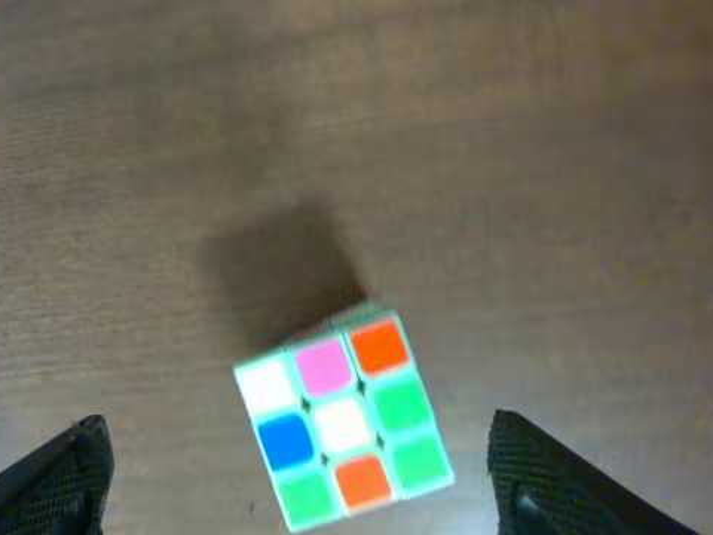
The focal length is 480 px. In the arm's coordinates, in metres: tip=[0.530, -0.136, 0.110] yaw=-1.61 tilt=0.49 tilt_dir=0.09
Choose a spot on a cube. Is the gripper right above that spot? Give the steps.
Cube: at (331, 391)
Where the gripper would land: (298, 390)
Error right in the image ≈ 0.010 m
Error up in the image ≈ 0.000 m
Image right, in the arm's axes = (cos(yaw), sin(yaw)) = (cos(-1.61), sin(-1.61)) = (-0.039, -0.999)
Image up, in the arm's axes = (-sin(yaw), cos(yaw)) = (0.999, -0.039)
Move = error right × image right + error up × image up = 0.010 × (-0.039, -0.999) + 0.000 × (0.999, -0.039) = (0.000, -0.010) m
Target = tip + move = (0.530, -0.136) + (0.000, -0.010) = (0.530, -0.146) m
Distance to move = √(0.000² + (-0.010)²) = 0.010 m
Lined up (within 0.02 m)? 0.010 < 0.02, so yes
